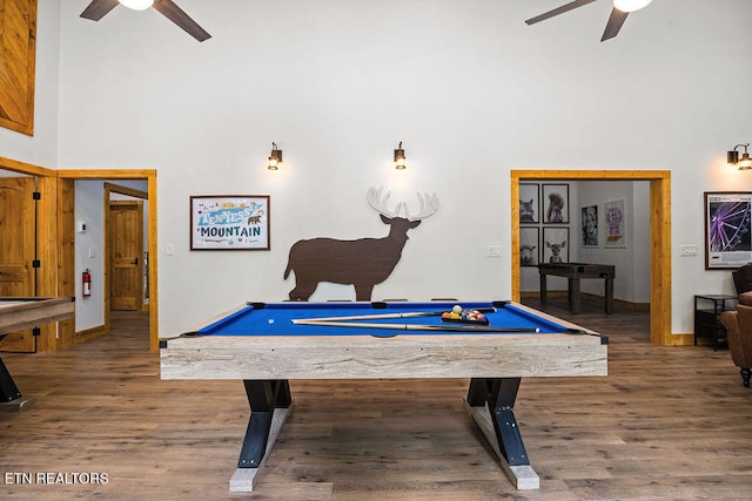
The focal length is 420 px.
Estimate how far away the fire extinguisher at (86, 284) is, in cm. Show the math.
Opposite edges: (86, 268), (86, 298)
Actual size ≈ 38.8 cm
Apparent size = 298 - 268 = 30 px
Depth = focal length * actual size / apparent size = 420 * 38.8 / 30 = 543.2 cm
